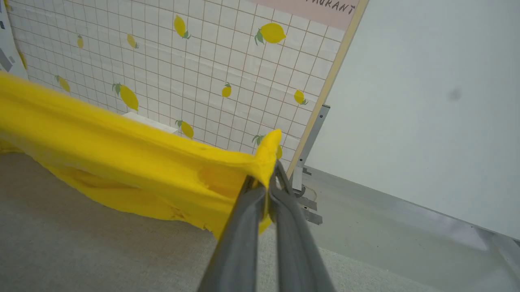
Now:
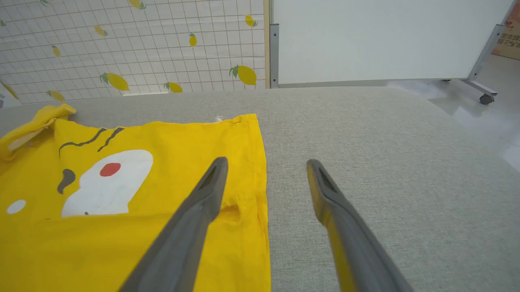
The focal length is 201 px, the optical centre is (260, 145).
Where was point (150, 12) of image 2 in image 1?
[192, 44]
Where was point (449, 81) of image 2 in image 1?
[496, 235]
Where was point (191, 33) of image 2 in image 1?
[228, 83]
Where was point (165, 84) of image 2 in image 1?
[177, 121]
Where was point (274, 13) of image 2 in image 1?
[329, 95]
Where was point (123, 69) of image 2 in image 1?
[140, 88]
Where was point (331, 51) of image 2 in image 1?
[378, 157]
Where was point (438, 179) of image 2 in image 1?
out of view
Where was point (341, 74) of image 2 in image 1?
[380, 184]
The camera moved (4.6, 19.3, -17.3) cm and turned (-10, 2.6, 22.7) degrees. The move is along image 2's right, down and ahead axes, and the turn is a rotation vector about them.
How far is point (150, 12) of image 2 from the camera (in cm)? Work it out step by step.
In image 1: (192, 44)
Lens distortion: too large to triangulate
Depth ≈ 71.7 cm
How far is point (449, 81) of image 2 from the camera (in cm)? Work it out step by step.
In image 1: (496, 235)
Lens distortion: too large to triangulate
Depth ≈ 118.3 cm
